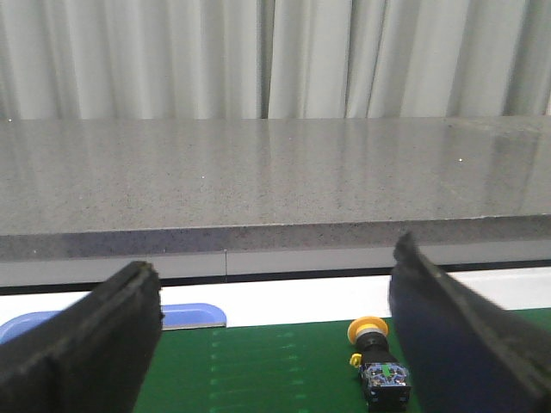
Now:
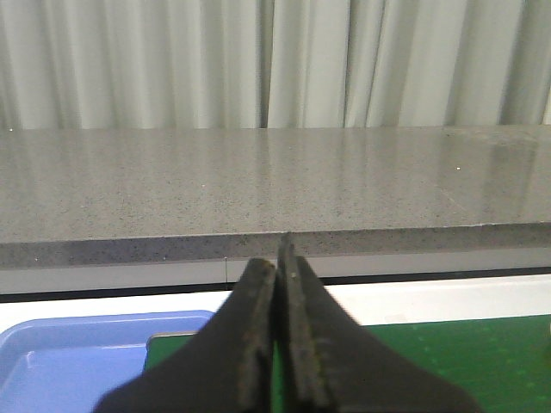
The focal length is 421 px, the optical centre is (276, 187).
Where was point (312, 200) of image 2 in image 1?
[312, 192]
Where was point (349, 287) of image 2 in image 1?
[351, 280]
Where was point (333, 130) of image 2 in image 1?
[334, 121]
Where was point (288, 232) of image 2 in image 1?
[289, 224]
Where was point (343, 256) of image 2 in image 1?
[343, 249]
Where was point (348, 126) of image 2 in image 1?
[349, 116]
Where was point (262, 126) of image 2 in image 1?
[262, 116]
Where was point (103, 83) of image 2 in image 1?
[102, 73]
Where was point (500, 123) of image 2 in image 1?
[503, 114]
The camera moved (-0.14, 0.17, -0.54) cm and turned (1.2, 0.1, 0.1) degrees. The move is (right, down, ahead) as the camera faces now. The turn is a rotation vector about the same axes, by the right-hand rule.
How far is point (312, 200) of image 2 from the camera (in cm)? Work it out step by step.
Same point in image 1: (312, 192)
Lens distortion: small
Without the rotation = (312, 192) rotated by (-1.2, -0.1, -0.1) degrees = (311, 201)
Parallax in x = 311 - 312 = -1 px, too small to triangulate
Estimated depth ~ 70.5 cm
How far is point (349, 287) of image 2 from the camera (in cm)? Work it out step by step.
Same point in image 1: (351, 280)
Lens distortion: small
Without the rotation = (351, 280) rotated by (-1.2, -0.1, -0.1) degrees = (351, 289)
Parallax in x = 351 - 349 = 2 px, too small to triangulate
Estimated depth ~ 63.5 cm
